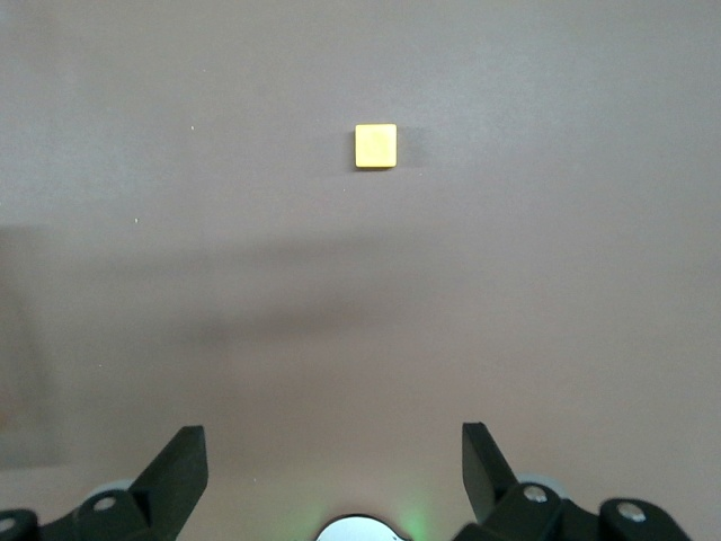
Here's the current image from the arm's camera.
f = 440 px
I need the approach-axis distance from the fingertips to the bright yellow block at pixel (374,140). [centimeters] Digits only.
39.5
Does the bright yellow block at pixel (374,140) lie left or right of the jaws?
right
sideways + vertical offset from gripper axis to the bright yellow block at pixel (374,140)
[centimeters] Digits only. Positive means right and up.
[2.8, 17.7]
